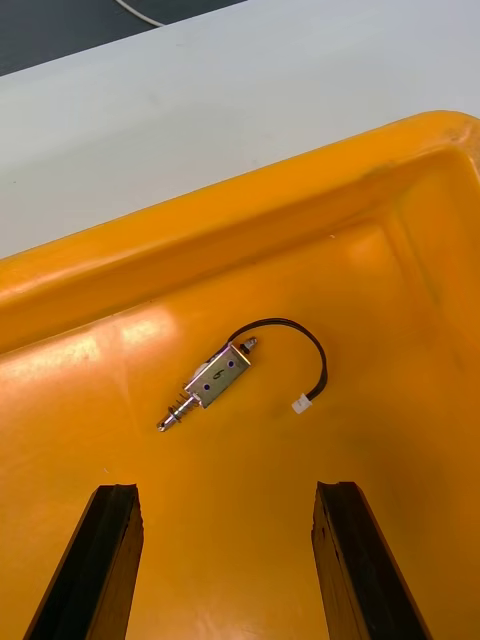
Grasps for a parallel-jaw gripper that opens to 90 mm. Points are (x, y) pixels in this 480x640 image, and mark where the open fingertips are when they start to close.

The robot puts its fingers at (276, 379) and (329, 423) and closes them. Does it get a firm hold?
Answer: Yes

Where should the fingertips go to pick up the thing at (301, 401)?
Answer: [[287, 373], [322, 420]]

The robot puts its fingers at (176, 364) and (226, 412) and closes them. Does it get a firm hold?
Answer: Yes

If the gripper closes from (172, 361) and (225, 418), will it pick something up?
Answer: Yes

